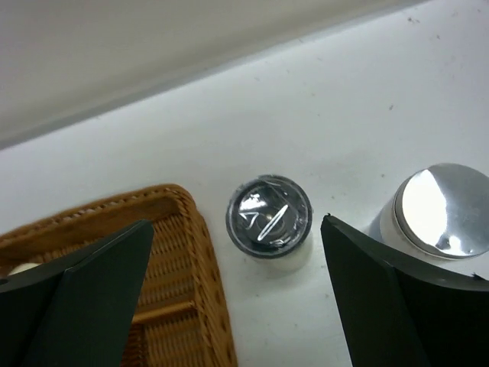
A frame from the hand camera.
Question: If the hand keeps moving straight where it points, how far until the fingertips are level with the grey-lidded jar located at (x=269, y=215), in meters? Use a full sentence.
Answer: Projected onto the approach axis, the distance from the fingertips to the grey-lidded jar located at (x=269, y=215) comes to 0.041 meters.

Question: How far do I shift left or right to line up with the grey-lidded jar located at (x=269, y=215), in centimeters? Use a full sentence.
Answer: With respect to the gripper tips, the lateral displacement of the grey-lidded jar located at (x=269, y=215) is 2.2 centimeters to the right.

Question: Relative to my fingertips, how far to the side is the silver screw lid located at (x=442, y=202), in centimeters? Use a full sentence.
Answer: Relative to the jaws, the side-to-side position of the silver screw lid located at (x=442, y=202) is 12.3 centimeters to the right.

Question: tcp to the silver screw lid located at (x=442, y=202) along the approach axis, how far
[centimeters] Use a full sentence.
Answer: The remaining forward travel before the fingers are even with the silver screw lid located at (x=442, y=202) is 2.5 centimeters.

